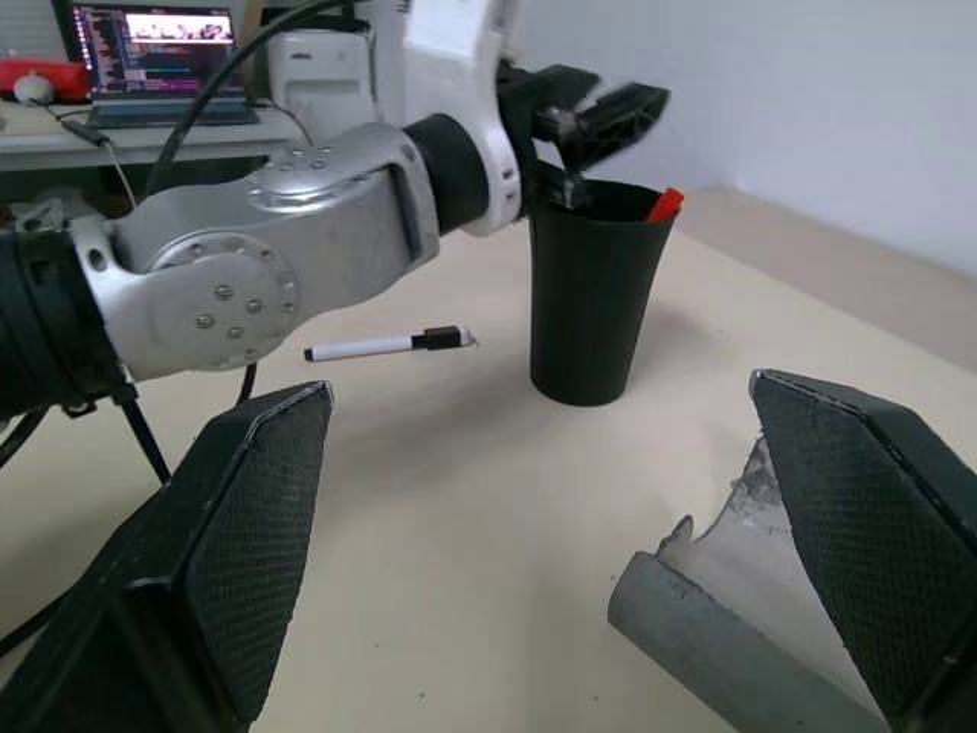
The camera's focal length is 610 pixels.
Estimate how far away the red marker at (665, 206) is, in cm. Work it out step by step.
True span ≈ 1.9 cm
Endpoints: (652, 220), (680, 192)
Span in pixels = √((680 - 652)² + (220 - 192)²) = 40 px
Depth = focal length × true span / span in pixels = 610 × 1.9 / 40 = 29.0 cm
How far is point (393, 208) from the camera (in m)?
0.22
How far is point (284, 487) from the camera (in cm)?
8.0
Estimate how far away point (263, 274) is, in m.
0.20
